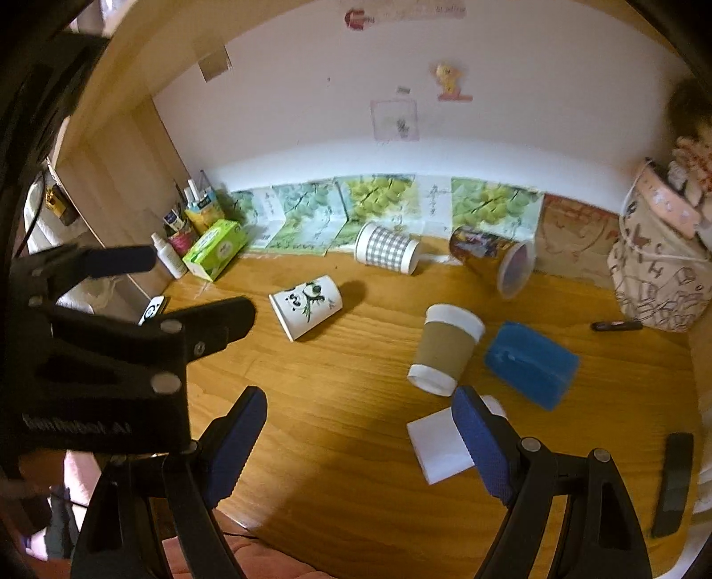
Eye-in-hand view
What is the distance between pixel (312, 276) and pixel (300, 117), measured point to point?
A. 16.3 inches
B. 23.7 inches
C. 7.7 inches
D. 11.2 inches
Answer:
D
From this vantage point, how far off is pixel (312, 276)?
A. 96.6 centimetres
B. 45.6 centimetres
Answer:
B
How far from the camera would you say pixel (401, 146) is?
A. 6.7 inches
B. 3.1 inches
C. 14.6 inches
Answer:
C
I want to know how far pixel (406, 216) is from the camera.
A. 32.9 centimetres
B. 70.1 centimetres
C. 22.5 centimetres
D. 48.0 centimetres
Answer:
D
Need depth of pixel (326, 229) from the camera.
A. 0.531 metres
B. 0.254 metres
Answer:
A
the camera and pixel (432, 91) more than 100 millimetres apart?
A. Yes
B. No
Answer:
A
